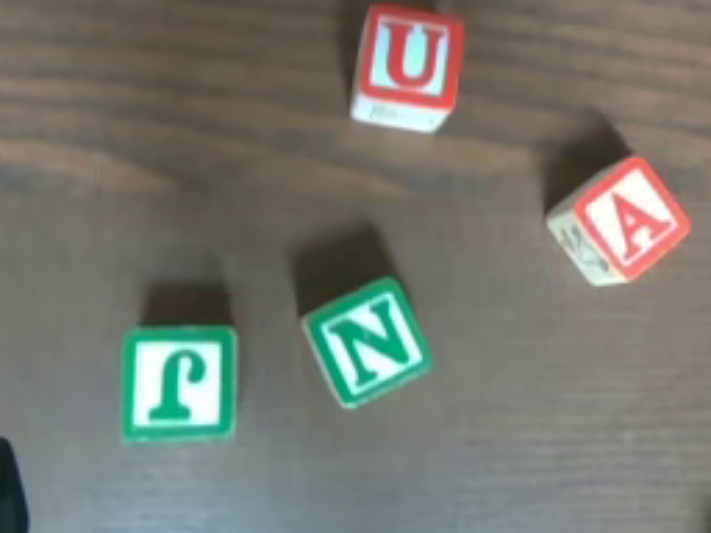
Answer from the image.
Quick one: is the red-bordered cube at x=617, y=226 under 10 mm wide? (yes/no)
No.

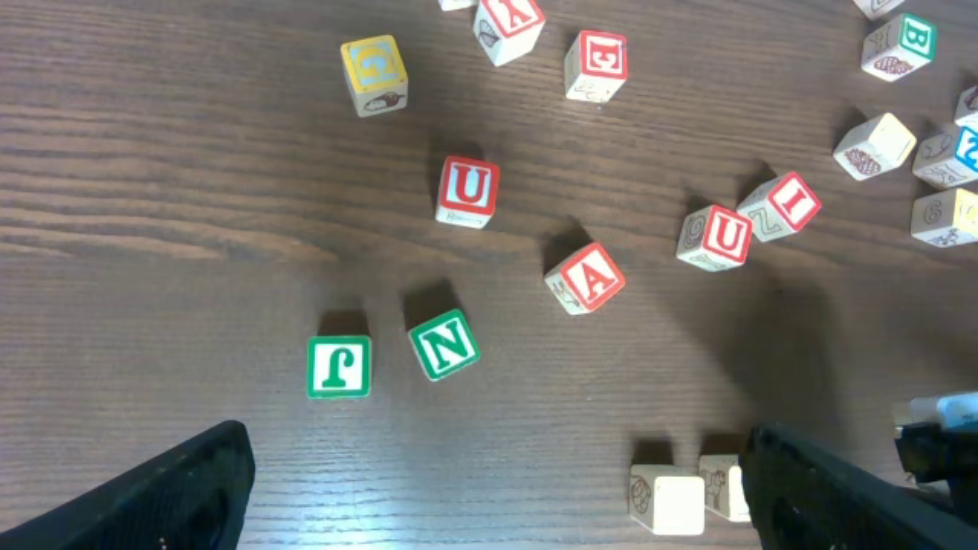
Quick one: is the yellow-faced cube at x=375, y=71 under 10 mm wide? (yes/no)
No.

